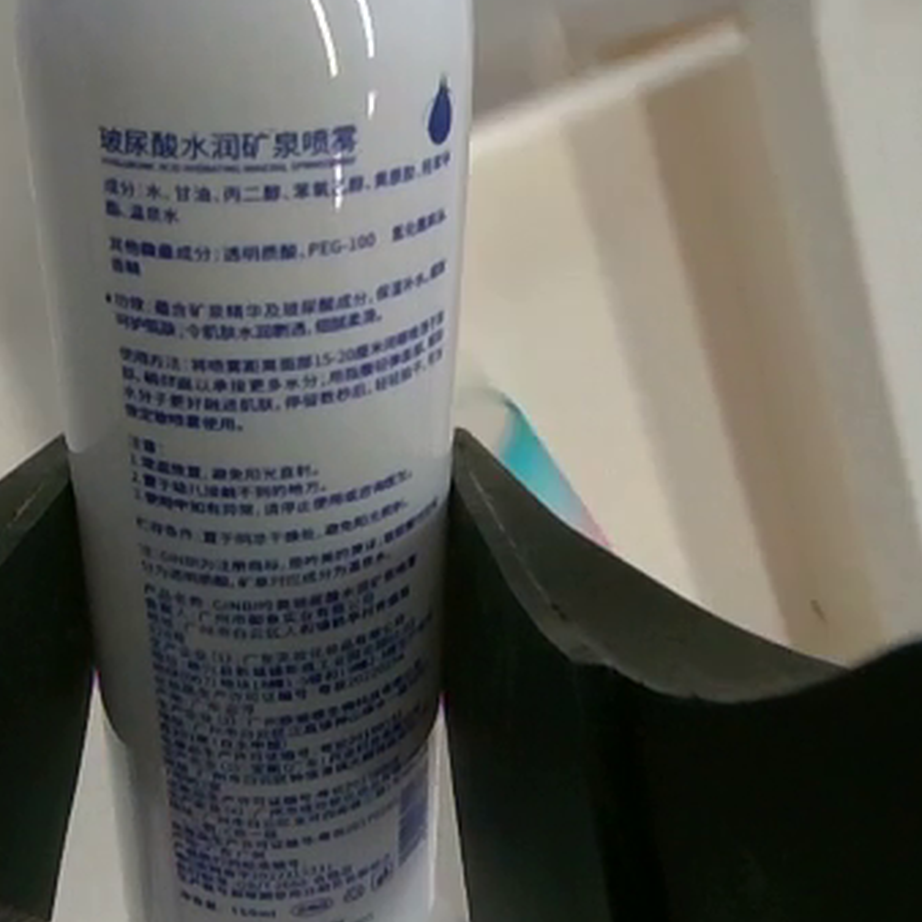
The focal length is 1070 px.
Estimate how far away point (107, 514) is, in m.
0.108
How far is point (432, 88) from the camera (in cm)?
9.2
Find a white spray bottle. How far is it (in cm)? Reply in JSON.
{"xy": [252, 197], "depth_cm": 8.7}
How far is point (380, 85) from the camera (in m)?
0.088
